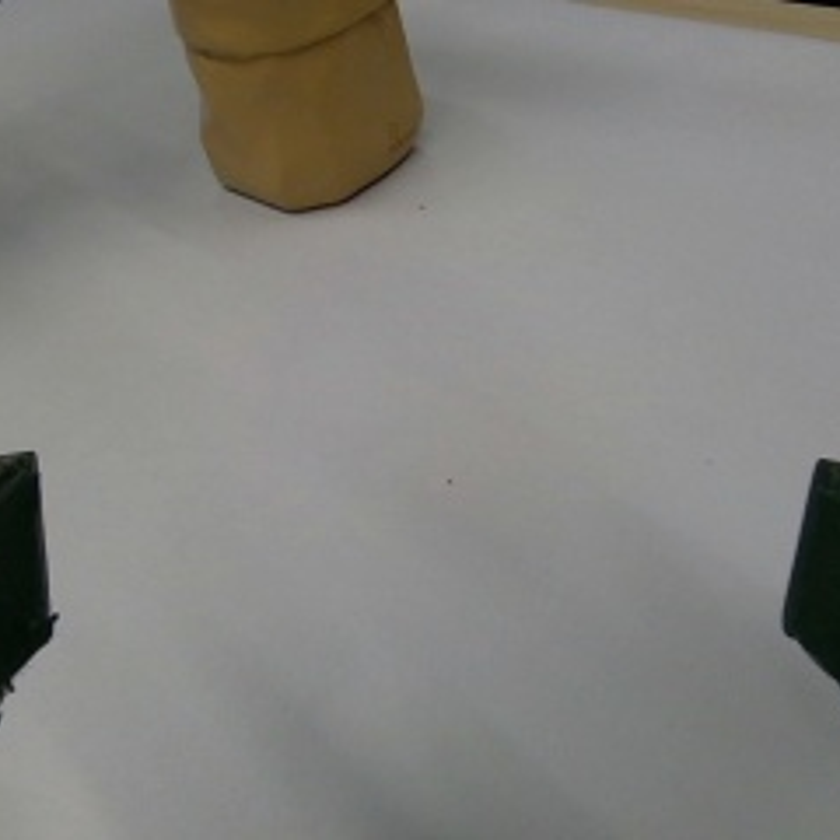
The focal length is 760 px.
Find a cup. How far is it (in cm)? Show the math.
Location: (306, 106)
Endpoints: (199, 115), (410, 65)
Apparent size = sqrt((410 - 199)^2 + (115 - 65)^2) = 217 px
True size ≈ 7.8 cm
Depth = focal length * true size / apparent size = 760 * 7.8 / 217 = 27.3 cm
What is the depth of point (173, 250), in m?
0.276
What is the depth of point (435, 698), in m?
0.150
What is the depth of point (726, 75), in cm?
30.6
